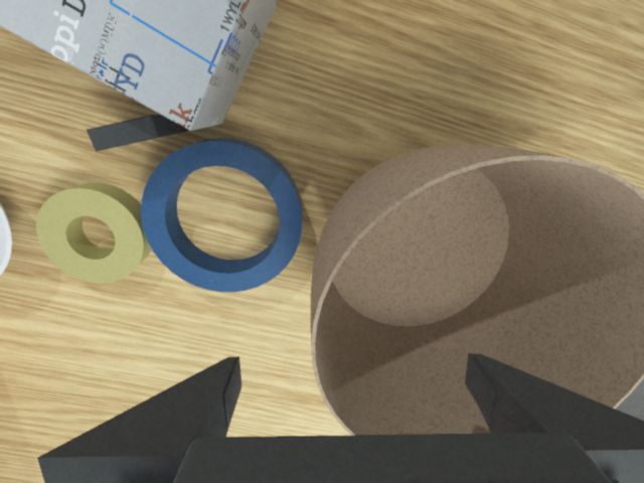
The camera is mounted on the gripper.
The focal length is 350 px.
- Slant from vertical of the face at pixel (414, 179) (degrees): 0
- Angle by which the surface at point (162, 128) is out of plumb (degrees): 0
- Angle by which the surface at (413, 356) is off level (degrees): 79
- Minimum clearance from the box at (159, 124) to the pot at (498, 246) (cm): 10.3
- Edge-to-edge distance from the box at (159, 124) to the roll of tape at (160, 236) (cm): 0.9
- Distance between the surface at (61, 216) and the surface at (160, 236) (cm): 6.6
